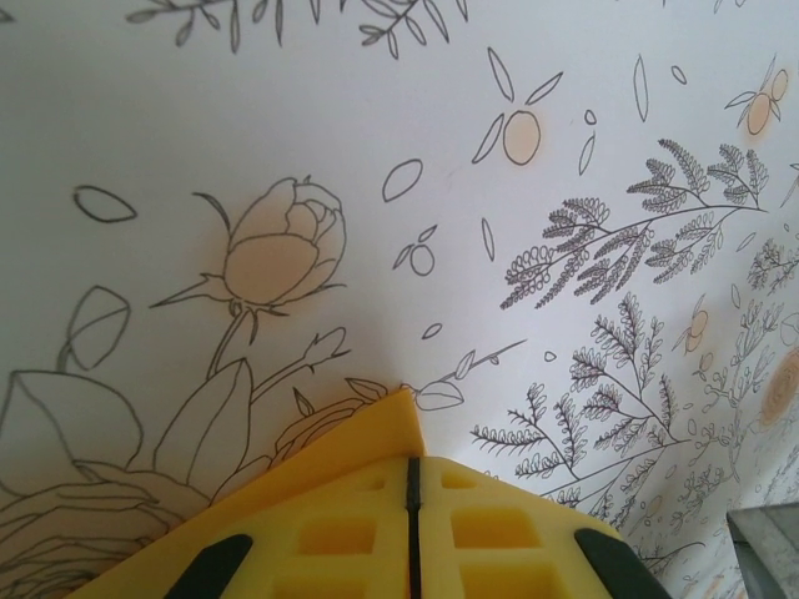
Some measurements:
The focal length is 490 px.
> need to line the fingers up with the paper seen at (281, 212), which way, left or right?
Left
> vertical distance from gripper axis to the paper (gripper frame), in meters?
Up by 0.054 m
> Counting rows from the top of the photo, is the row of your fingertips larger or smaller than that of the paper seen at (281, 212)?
Larger
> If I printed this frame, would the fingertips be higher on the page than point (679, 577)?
Yes
